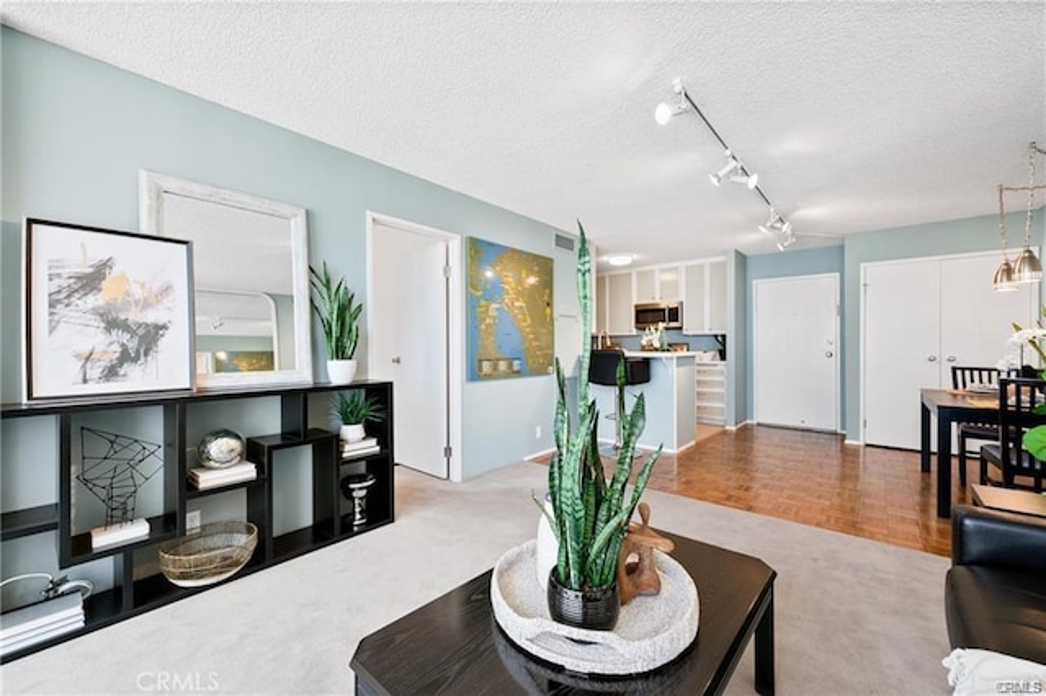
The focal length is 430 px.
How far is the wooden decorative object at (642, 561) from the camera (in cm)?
110.4
